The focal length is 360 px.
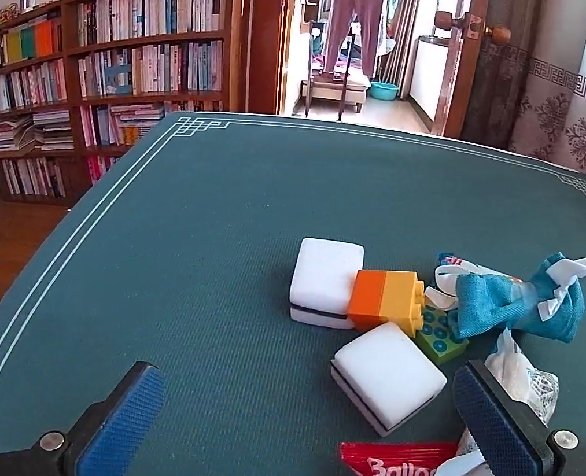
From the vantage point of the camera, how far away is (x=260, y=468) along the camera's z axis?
0.155 metres

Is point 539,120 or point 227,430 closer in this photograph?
point 227,430

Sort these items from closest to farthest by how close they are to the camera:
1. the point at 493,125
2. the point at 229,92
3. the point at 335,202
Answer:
the point at 335,202 < the point at 493,125 < the point at 229,92

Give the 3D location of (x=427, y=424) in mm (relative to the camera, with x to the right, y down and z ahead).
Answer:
(77, 108, 176)

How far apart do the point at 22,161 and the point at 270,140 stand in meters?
1.924

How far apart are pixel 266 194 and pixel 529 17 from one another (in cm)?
98.3

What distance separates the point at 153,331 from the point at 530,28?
1.136 metres

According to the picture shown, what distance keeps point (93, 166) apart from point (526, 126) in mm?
1805

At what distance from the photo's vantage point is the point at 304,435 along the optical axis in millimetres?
172

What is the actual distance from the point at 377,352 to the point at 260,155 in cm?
30.9

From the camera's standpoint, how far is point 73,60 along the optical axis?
126.9cm

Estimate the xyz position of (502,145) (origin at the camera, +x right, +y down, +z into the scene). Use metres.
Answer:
(0.628, -0.292, 0.922)

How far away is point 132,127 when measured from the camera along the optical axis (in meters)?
1.445

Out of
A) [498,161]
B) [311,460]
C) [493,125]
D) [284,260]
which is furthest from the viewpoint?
[493,125]

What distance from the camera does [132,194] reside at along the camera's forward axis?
353mm

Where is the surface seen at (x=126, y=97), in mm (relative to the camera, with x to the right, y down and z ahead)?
(-725, -617, 1344)

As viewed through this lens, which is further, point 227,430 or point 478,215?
point 478,215

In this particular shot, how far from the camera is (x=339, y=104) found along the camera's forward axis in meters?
3.224

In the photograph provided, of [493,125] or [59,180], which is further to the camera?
[59,180]

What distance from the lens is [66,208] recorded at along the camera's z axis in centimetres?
168.2

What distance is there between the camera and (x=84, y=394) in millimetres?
177

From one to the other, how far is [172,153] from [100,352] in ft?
0.955

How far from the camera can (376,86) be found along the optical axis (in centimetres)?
371.4
